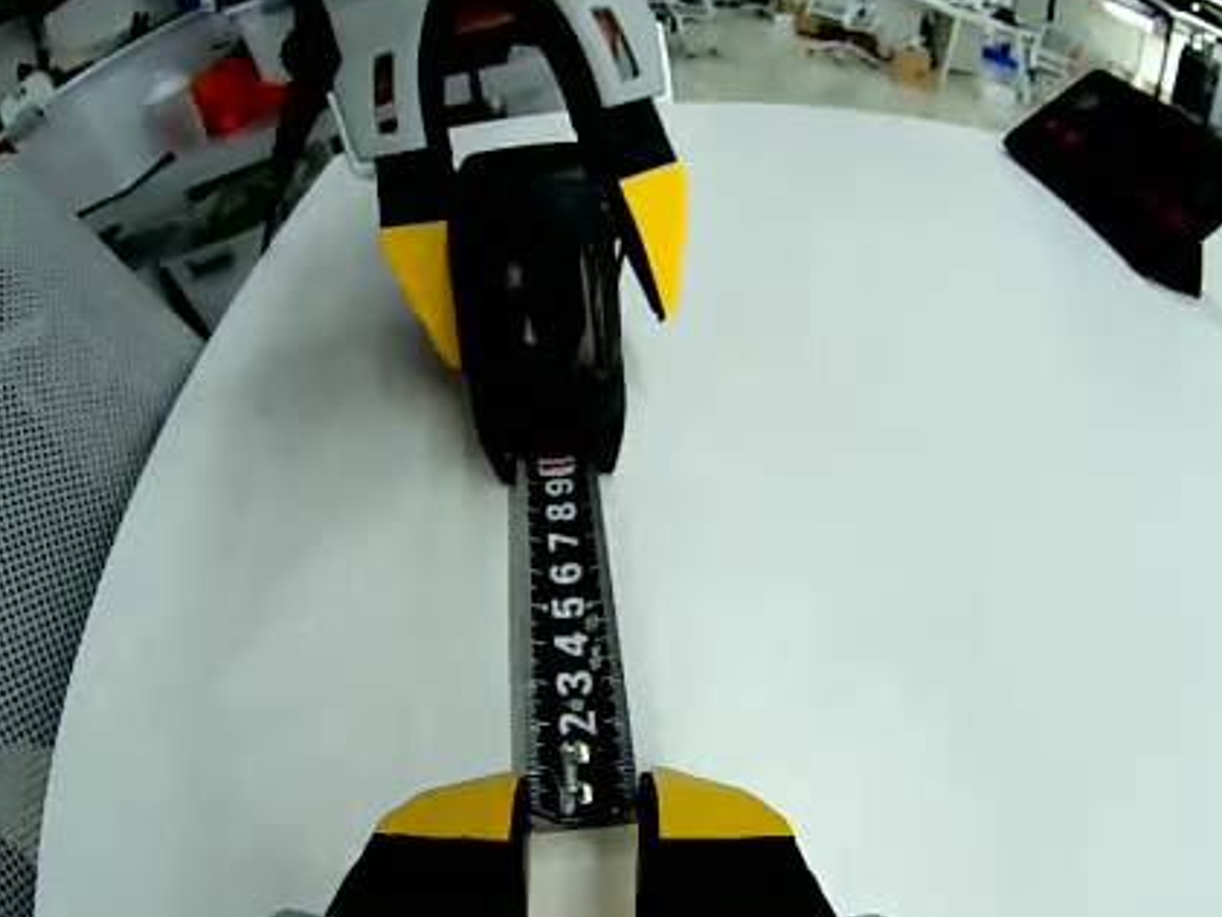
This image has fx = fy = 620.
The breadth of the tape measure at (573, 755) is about 2.4 cm.
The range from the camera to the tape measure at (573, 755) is 12.1 cm.
